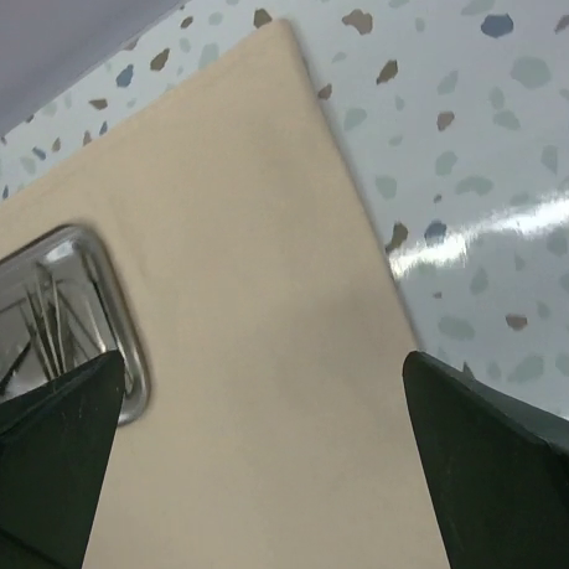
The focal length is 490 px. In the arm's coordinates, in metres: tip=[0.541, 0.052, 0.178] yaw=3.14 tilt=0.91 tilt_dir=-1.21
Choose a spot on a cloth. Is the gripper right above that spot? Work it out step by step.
Cloth: pixel (258, 373)
Spot straight below the gripper: (379, 322)
Error right in the image ≈ -0.082 m
Error up in the image ≈ -0.038 m
Image right, in the arm's axes = (cos(yaw), sin(yaw)) = (cos(3.14), sin(3.14)) = (-1.000, 0.002)
Image up, in the arm's axes = (-sin(yaw), cos(yaw)) = (-0.002, -1.000)
Move = error right × image right + error up × image up = -0.082 × (-1.000, 0.002) + (-0.038) × (-0.002, -1.000) = (0.082, 0.038) m
Target = tip + move = (0.541, 0.052) + (0.082, 0.038) = (0.623, 0.090) m
Length of the move = √(0.082² + 0.038²) = 0.090 m
Lined up (within 0.02 m)? 0.090 ≥ 0.02, so no
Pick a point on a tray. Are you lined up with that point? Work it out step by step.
Tray: pixel (36, 322)
Spot straight below the gripper: (379, 322)
Error right in the image ≈ -0.288 m
Error up in the image ≈ -0.009 m
Image right, in the arm's axes = (cos(yaw), sin(yaw)) = (cos(3.14), sin(3.14)) = (-1.000, 0.002)
Image up, in the arm's axes = (-sin(yaw), cos(yaw)) = (-0.002, -1.000)
Move = error right × image right + error up × image up = -0.288 × (-1.000, 0.002) + (-0.009) × (-0.002, -1.000) = (0.288, 0.008) m
Target = tip + move = (0.541, 0.052) + (0.288, 0.008) = (0.829, 0.060) m
Length of the move = √(0.288² + 0.008²) = 0.288 m
Lined up (within 0.02 m)? 0.288 ≥ 0.02, so no
